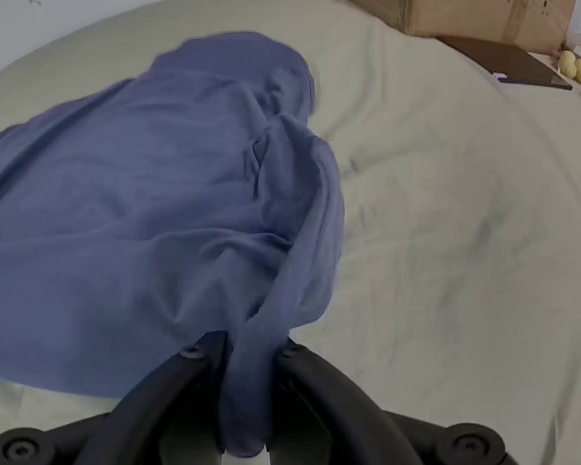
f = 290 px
What distance is the spot at pixel (492, 135) from the camera at?
0.266 meters.

Let me know the depth of the spot at pixel (468, 238).
0.202 meters.

What is the distance between the camera and the spot at pixel (193, 82)?
0.278 meters.

distance from camera to the spot at pixel (416, 366)?
0.158 meters.

Estimate depth: the spot at pixel (69, 21).
0.617 meters.

Can you measure the spot at pixel (471, 289) to the spot at pixel (492, 135)?
0.192 meters.

Which one is more in the foreground, the spot at pixel (135, 108) or the spot at pixel (471, 289)?
The spot at pixel (471, 289).

